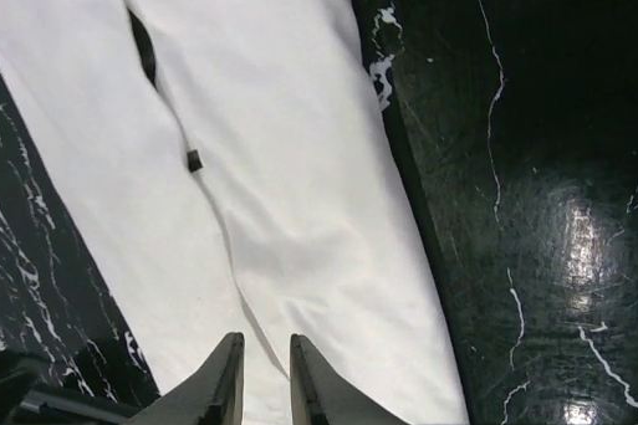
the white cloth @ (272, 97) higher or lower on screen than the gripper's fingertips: Higher.
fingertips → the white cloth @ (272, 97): 133 mm.
